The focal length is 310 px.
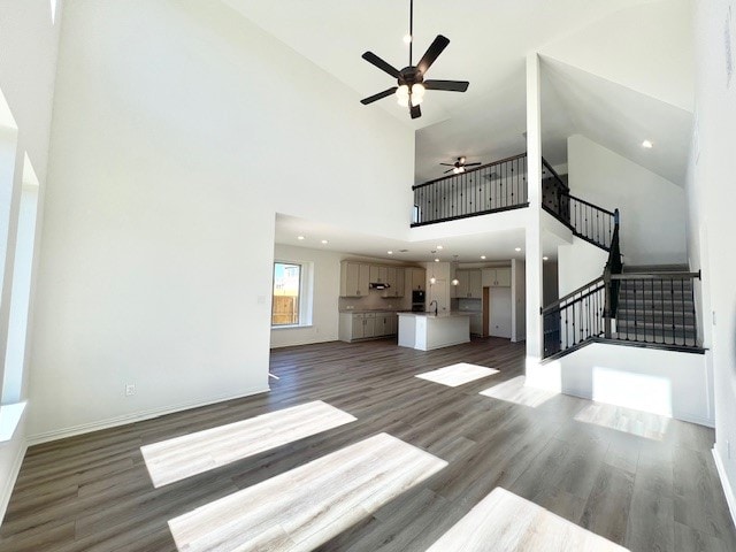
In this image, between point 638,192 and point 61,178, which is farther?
point 638,192

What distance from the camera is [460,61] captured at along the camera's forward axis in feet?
16.4

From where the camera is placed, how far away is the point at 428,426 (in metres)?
3.32

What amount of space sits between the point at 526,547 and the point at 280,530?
1426 millimetres

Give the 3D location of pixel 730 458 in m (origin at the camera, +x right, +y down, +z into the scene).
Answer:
(2.50, 1.26, 2.11)

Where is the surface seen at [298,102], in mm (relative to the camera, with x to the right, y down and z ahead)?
(-1097, -2730, 4832)

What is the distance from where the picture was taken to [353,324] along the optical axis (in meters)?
8.83

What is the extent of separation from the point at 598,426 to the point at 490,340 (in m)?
6.10

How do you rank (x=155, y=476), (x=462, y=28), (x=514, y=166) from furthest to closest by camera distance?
(x=514, y=166) > (x=462, y=28) > (x=155, y=476)

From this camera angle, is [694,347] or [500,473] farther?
[694,347]

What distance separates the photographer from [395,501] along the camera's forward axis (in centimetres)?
209

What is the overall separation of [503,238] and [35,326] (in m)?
6.73

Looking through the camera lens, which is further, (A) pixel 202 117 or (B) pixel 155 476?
(A) pixel 202 117

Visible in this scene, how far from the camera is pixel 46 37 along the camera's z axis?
7.98 feet

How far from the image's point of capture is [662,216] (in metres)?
6.58

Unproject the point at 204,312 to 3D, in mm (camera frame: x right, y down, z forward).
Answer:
(-2047, 452, 3826)

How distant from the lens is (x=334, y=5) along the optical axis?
4.11m

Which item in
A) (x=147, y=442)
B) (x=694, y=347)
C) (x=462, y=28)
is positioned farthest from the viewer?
(x=462, y=28)

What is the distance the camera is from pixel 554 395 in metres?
4.37

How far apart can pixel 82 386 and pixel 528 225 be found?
6015mm

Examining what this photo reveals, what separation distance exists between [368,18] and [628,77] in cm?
360

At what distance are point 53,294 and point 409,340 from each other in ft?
22.2

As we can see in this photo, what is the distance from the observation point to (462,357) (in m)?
6.88
